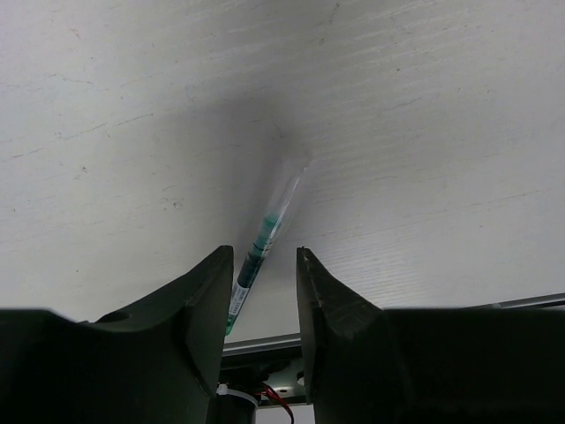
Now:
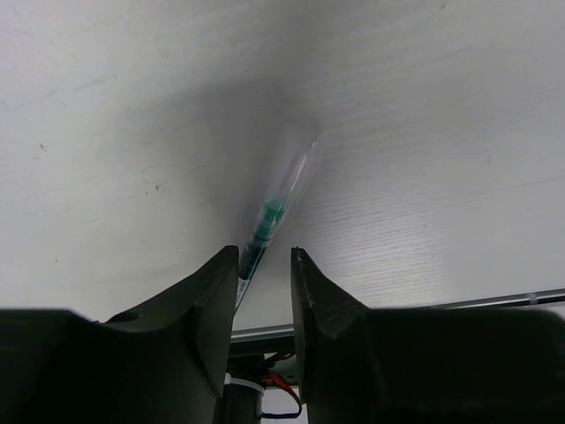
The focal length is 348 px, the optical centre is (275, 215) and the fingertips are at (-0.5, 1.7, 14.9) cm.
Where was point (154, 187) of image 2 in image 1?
[172, 203]
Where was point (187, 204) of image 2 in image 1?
[198, 219]
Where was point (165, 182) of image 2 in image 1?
[182, 199]
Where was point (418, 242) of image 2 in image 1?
[394, 255]
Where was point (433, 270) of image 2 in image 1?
[408, 281]
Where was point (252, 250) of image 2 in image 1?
[252, 259]
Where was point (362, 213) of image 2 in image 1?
[346, 228]
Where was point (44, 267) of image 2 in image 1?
[65, 276]
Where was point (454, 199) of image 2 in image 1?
[420, 216]
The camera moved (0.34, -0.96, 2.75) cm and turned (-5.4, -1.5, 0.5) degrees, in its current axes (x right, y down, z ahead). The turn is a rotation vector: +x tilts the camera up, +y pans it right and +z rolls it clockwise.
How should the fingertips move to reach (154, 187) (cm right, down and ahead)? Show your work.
In image 1: (172, 203)
Lens distortion: small
With the camera's turn undone = (172, 203) rotated by (5.4, 1.5, -0.5) degrees = (181, 171)
Shift in x = 181 - 154 = 27 px
Pixels from centre = 181 - 275 = -94 px
Depth = (focal length · move right - pixels from centre · move ahead) / shift = (348 · 0.34 - (-94) · 2.75) / 27 = (118.32 - (-258.5)) / 27 = 376.82 / 27 = 14.0 cm
Right of the camera = (x - centre x) · depth / focal length = (154 - 275) · 14.0 / 348 = -4.9 cm
Down from the camera = (y - centre y) · depth / focal length = (187 - 215) · 14.0 / 348 = -1.1 cm
Offset = (right, down, depth) - fingertips = (-4.9, -1.1, 14.0) - (-0.5, 1.7, 14.9) = (-4.4, -2.8, -0.9) cm
If I closed now, would that point be between the fingertips? no
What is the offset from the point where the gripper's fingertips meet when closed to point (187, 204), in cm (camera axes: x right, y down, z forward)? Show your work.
In image 1: (198, 219)
Lens distortion: small
With the camera's turn undone = (198, 219) rotated by (5.4, 1.5, -0.5) degrees = (207, 187)
Shift in x = 207 - 187 = 20 px
Pixels from centre = 207 - 275 = -68 px
Depth = (focal length · move right - pixels from centre · move ahead) / shift = (348 · 0.34 - (-68) · 2.75) / 20 = (118.32 - (-187)) / 20 = 305.32 / 20 = 15.3 cm
Right of the camera = (x - centre x) · depth / focal length = (187 - 275) · 15.3 / 348 = -3.9 cm
Down from the camera = (y - centre y) · depth / focal length = (204 - 215) · 15.3 / 348 = -0.5 cm
Offset = (right, down, depth) - fingertips = (-3.9, -0.5, 15.3) - (-0.5, 1.7, 14.9) = (-3.4, -2.2, 0.4) cm
If I closed now, would that point be between the fingertips? no
